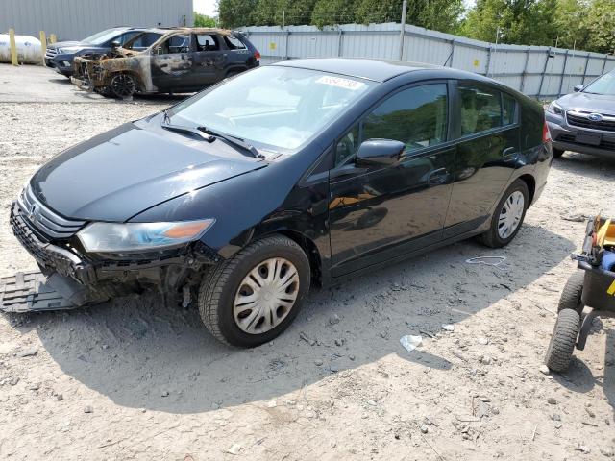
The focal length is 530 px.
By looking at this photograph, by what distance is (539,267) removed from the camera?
486cm

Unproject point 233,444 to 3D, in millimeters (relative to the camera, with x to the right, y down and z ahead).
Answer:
(-353, 1026, 2551)

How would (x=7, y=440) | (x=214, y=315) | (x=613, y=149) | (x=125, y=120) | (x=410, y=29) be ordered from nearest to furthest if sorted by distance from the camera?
(x=7, y=440)
(x=214, y=315)
(x=613, y=149)
(x=125, y=120)
(x=410, y=29)

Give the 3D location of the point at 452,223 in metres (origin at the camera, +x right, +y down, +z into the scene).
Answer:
(1.19, -0.06, 4.38)

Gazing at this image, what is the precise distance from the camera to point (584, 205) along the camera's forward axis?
6.84 meters

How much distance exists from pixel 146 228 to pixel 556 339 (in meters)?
2.47

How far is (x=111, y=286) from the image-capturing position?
9.43 ft

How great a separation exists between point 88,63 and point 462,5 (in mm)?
19516

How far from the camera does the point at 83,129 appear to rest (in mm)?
8711

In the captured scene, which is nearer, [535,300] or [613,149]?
[535,300]

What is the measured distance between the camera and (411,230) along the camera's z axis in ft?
13.1

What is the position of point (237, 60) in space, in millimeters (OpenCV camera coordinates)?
(-1744, -4247, 13312)

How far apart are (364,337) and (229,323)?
0.96 meters

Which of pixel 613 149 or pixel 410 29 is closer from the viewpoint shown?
pixel 613 149

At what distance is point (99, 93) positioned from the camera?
1281cm

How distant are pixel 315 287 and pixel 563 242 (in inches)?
128

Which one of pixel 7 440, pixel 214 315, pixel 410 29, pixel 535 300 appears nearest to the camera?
pixel 7 440

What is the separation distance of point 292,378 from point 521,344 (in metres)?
1.63

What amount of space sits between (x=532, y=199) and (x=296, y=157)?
10.1ft

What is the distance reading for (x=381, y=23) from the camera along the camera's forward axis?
18219mm

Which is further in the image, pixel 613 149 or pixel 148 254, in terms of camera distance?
pixel 613 149

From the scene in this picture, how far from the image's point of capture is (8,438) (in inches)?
97.7

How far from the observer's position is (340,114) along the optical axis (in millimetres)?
3475
